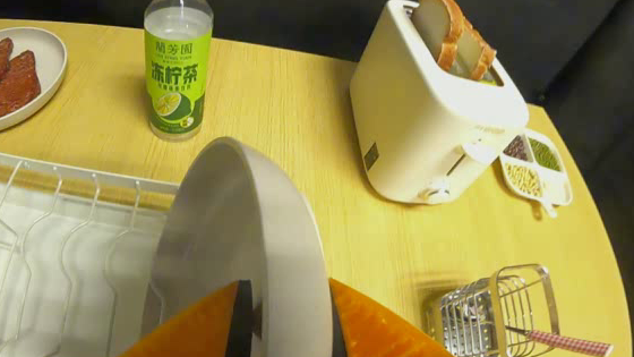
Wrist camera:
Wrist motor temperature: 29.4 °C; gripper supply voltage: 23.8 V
Depth of the cream toaster at (430, 108) from the viewer? Use mm.
293
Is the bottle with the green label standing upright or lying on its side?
The bottle is standing upright.
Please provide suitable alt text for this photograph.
A robot gripper with orange fingers at a white plate above a table set with kitchen items.
If I drew a straight line from the small divided tray at (538, 164) to point (456, 120), how long would it be? Use mm.
284
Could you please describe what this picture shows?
The picture shows a light wooden table holding a toaster, a drink, a white rack, a metal utensil basket and some food, with a white plate and orange gripper fingers in the foreground.
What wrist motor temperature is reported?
29.4 °C
Say whether the small divided tray at (538, 164) is located less than 400 millimetres from the camera that shot this. Write 1 for yes and 0 for no.
0
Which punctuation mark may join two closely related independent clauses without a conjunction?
The semicolon
What's the distance between the point at (562, 342) and the green-labelled bottle at (179, 47)? Use mm.
413
